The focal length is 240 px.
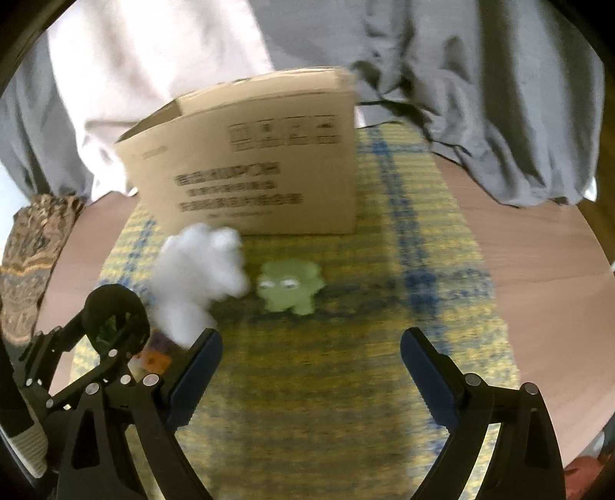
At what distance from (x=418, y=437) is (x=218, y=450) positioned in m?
0.158

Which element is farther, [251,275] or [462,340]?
[251,275]

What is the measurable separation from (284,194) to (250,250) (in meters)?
0.079

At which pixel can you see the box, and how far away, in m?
(250, 165), 0.180 m

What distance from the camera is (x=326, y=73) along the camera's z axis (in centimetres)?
21.4

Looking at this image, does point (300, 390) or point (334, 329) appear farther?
point (334, 329)

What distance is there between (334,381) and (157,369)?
153 mm

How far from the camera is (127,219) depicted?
0.331m

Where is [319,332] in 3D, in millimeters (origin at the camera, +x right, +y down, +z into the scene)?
(7, 57, 193)

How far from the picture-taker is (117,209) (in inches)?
14.36

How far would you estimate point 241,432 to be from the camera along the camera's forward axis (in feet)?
0.482

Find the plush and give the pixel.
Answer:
[200,273]

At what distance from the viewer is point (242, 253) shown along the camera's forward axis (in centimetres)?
25.0

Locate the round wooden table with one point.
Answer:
(546, 262)

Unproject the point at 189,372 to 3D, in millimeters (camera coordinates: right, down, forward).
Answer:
(-46, 41, 74)

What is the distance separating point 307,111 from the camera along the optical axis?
0.139 meters

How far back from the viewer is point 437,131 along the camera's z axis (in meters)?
0.343

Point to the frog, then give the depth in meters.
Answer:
(290,287), 0.176 meters

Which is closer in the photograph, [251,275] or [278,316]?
[278,316]

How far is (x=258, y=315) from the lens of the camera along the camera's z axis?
8.14 inches

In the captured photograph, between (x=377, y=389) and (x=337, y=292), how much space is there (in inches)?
3.64
